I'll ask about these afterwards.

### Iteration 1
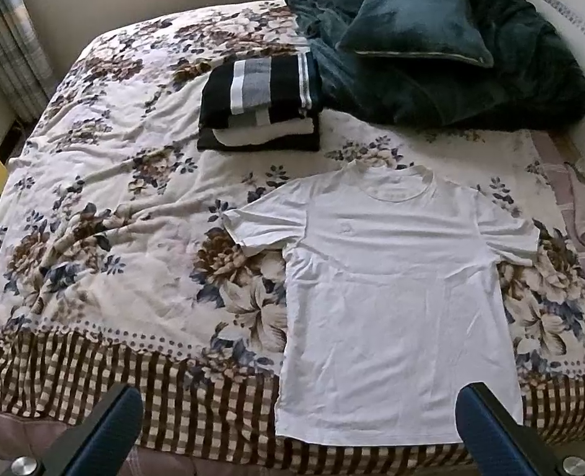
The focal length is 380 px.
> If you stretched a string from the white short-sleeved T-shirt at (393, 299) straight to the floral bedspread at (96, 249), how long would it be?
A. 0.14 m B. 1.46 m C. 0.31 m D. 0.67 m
D. 0.67 m

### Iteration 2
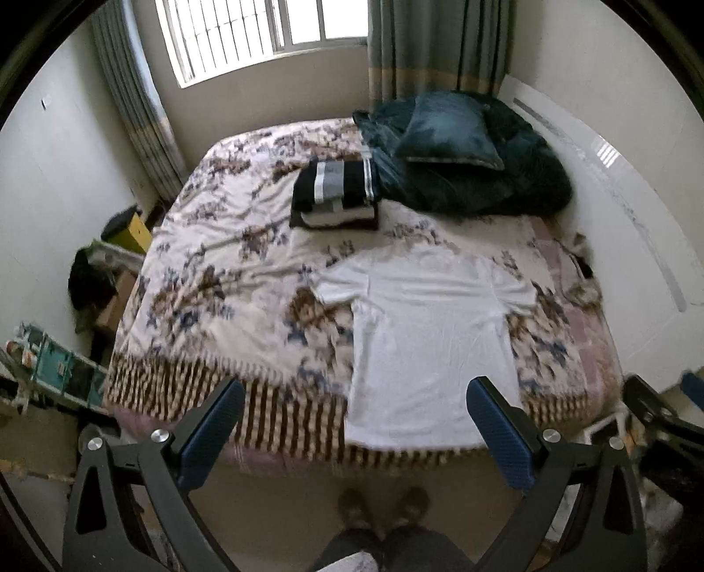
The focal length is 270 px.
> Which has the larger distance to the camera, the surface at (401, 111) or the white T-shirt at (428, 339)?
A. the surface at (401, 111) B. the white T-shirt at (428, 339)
A. the surface at (401, 111)
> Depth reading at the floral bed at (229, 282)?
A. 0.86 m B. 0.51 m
A. 0.86 m
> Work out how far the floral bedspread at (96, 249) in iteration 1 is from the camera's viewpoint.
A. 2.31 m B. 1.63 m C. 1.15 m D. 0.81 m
D. 0.81 m
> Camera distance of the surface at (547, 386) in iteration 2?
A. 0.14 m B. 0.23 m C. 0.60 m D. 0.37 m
C. 0.60 m

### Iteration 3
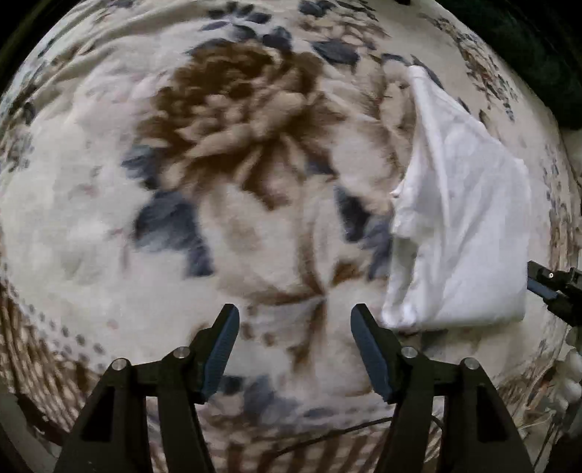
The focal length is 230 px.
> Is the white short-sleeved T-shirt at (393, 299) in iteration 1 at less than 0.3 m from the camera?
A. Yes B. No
B. No
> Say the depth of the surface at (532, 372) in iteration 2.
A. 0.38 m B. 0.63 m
B. 0.63 m

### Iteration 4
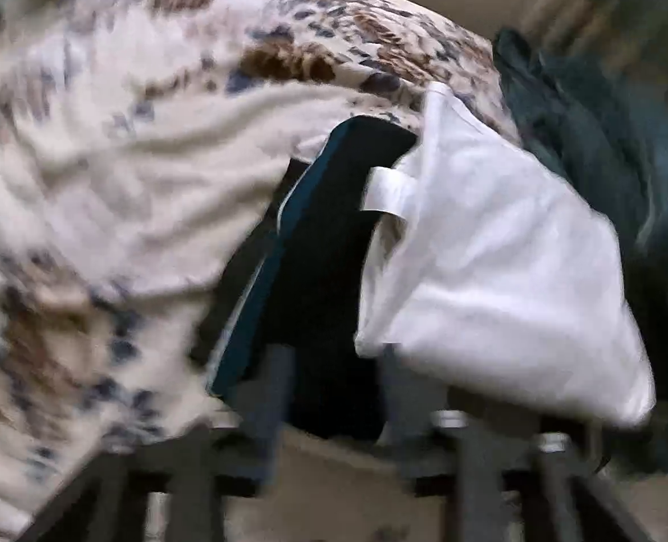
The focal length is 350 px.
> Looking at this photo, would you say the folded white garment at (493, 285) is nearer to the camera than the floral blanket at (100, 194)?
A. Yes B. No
A. Yes
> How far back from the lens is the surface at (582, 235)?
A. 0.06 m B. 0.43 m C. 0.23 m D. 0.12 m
C. 0.23 m
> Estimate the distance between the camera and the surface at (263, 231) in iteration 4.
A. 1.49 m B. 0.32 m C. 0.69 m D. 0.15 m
B. 0.32 m
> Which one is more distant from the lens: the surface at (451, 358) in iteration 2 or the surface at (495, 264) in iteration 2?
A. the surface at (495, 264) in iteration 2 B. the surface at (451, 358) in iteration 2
A. the surface at (495, 264) in iteration 2
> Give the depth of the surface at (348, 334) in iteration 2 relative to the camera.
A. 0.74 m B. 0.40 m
A. 0.74 m
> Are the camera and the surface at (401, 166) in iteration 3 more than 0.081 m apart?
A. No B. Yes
B. Yes
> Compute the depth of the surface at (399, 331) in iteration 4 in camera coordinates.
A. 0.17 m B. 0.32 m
A. 0.17 m
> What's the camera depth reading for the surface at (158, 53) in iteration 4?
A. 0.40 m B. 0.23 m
A. 0.40 m
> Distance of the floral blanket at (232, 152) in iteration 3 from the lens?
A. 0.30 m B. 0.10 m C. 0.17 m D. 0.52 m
C. 0.17 m
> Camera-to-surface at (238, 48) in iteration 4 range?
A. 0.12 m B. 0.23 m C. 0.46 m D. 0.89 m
C. 0.46 m
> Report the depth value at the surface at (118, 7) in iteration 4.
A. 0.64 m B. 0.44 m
B. 0.44 m
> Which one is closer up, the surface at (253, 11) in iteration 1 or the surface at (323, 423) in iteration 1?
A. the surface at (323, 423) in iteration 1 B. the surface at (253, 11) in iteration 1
A. the surface at (323, 423) in iteration 1
